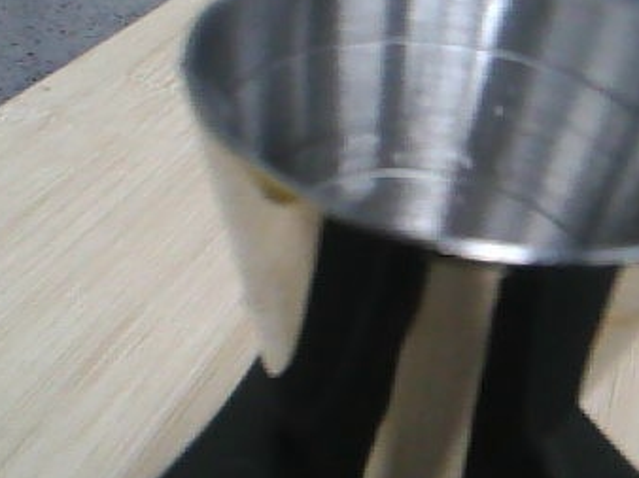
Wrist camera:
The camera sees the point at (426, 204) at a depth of 9.8 cm.
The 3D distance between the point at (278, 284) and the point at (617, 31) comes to 4.2 cm.
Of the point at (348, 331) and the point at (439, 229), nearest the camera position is the point at (348, 331).
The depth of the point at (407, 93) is 9.6 cm.
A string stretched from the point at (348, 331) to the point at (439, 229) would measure 3.2 cm.
